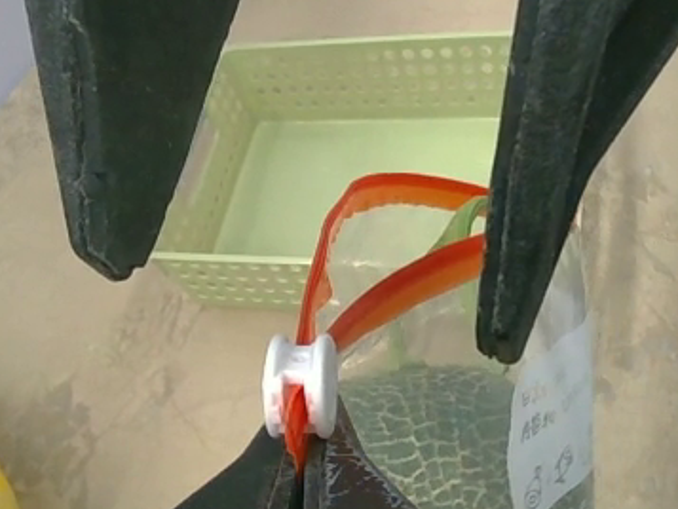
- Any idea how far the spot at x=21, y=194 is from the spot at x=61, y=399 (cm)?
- 23.8 cm
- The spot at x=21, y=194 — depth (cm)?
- 70.0 cm
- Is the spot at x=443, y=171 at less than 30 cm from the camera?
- No
